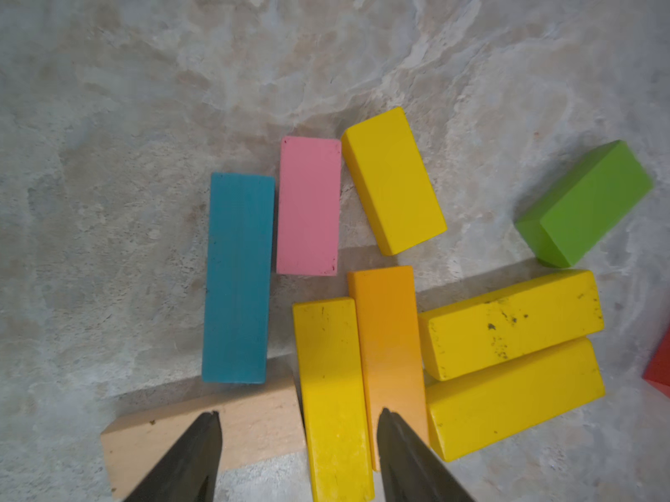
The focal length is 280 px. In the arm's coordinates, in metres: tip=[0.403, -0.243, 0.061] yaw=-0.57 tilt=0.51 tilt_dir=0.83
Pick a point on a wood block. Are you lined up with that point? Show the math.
Wood block: at (253, 424)
Spot straight below the gripper: (293, 383)
Gap right in the image ≈ -0.018 m
Gap up in the image ≈ -0.016 m
Image right, in the arm's axes = (cos(yaw), sin(yaw)) = (cos(-0.57), sin(-0.57)) = (0.842, -0.540)
Image up, in the arm's axes = (-sin(yaw), cos(yaw)) = (0.540, 0.842)
Move = gap right × image right + gap up × image up = -0.018 × (0.842, -0.540) + (-0.016) × (0.540, 0.842) = (-0.024, -0.004) m
Goal = tip + move = (0.403, -0.243) + (-0.024, -0.004) = (0.379, -0.247) m
Distance to move = √((-0.024)² + (-0.004)²) = 0.024 m
Lined up (within 0.02 m)? 0.024 ≥ 0.02, so no
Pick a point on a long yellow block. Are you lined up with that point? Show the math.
Long yellow block: at (329, 390)
Spot straight below the gripper: (293, 383)
Gap right in the image ≈ 0.017 m
Gap up in the image ≈ -0.004 m
Image right, in the arm's axes = (cos(yaw), sin(yaw)) = (cos(-0.57), sin(-0.57)) = (0.842, -0.540)
Image up, in the arm's axes = (-sin(yaw), cos(yaw)) = (0.540, 0.842)
Move = gap right × image right + gap up × image up = 0.017 × (0.842, -0.540) + (-0.004) × (0.540, 0.842) = (0.012, -0.013) m
Goal = tip + move = (0.403, -0.243) + (0.012, -0.013) = (0.415, -0.256) m
Distance to move = √(0.012² + (-0.013)²) = 0.018 m
Lined up (within 0.02 m)? 0.018 < 0.02, so yes
